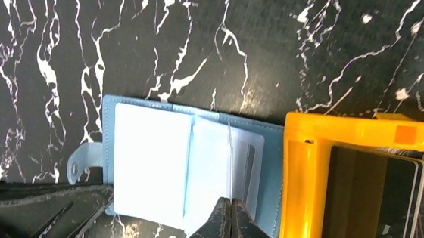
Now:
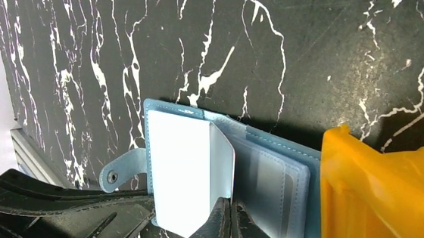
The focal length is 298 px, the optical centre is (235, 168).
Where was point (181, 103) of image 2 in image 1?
[150, 100]
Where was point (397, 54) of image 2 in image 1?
[317, 73]
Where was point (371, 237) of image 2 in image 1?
[318, 168]
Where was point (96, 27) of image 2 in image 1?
[51, 27]
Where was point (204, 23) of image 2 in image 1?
[180, 39]
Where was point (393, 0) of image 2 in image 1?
[315, 43]
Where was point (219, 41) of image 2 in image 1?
[194, 54]
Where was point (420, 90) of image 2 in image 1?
[330, 94]
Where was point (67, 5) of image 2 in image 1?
[7, 1]
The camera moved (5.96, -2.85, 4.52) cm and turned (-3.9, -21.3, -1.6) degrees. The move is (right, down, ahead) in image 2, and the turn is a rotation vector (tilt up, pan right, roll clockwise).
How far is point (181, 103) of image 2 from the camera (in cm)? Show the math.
In image 1: (150, 100)
Lens distortion: small
Without the rotation = (150, 100) rotated by (3.9, 21.3, 1.6) degrees = (265, 80)
Shift in x = 265 - 181 = 84 px
Pixels from centre = 265 - 235 = 30 px
Depth = (focal length · move right - pixels from centre · move ahead) / shift = (298 · 5.96 - 30 · 4.52) / 84 = (1776.08 - 135.6) / 84 = 1640.48 / 84 = 19.5 cm
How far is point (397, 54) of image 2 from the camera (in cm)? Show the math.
In image 1: (317, 73)
Lens distortion: small
Without the rotation = (317, 73) rotated by (3.9, 21.3, 1.6) degrees = (466, 32)
Shift in x = 466 - 397 = 69 px
Pixels from centre = 466 - 235 = 231 px
Depth = (focal length · move right - pixels from centre · move ahead) / shift = (298 · 5.96 - 231 · 4.52) / 69 = (1776.08 - 1044.12) / 69 = 731.96 / 69 = 10.6 cm
